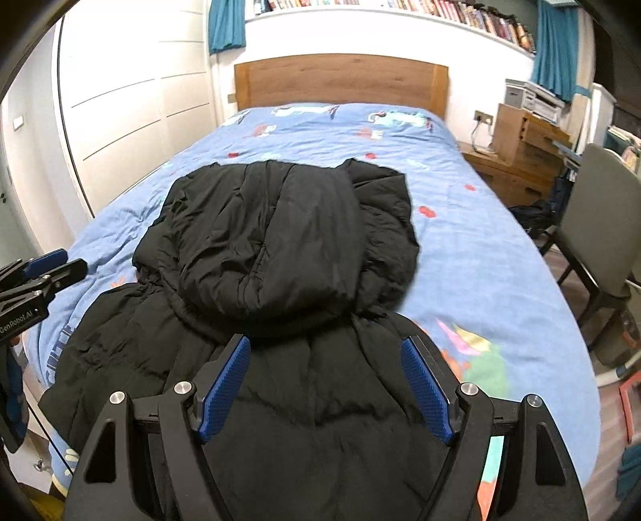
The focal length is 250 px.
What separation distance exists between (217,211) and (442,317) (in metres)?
0.352

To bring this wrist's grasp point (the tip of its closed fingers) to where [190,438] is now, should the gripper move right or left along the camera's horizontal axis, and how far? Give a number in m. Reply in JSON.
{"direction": "left", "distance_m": 0.039}

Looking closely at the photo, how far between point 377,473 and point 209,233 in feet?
1.058

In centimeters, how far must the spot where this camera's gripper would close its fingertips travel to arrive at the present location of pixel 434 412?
7.1

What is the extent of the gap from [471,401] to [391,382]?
172mm

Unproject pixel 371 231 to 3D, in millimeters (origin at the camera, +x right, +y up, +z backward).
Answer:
(69, 62, -362)

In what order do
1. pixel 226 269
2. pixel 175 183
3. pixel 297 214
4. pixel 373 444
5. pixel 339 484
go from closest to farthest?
pixel 339 484
pixel 373 444
pixel 226 269
pixel 297 214
pixel 175 183

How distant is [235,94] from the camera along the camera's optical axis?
148.1cm

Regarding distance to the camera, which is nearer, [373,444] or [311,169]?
[373,444]

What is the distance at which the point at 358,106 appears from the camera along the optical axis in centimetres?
121.3

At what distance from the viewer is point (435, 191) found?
62.4 centimetres

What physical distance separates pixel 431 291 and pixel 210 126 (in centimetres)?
213.3

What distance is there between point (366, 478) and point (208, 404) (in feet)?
0.545

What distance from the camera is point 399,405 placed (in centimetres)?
20.9

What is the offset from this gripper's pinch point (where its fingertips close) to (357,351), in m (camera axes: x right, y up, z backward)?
(0.033, -0.046, -0.121)

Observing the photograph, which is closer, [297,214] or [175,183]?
[297,214]

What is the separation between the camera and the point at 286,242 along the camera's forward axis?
0.249 m

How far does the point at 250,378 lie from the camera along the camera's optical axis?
212mm

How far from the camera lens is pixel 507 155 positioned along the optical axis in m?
1.220

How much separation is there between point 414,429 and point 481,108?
6.833 feet

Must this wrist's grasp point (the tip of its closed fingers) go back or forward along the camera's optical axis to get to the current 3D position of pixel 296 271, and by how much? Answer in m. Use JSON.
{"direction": "forward", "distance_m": 0.097}

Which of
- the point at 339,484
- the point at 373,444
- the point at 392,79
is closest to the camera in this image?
the point at 339,484

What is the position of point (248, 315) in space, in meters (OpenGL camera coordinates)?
(-0.071, -0.039, -0.215)

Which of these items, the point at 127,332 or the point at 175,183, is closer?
the point at 127,332

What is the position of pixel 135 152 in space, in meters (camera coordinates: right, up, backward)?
(-1.101, 0.700, -0.977)

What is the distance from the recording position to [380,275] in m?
0.314

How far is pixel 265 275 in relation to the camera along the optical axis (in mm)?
225
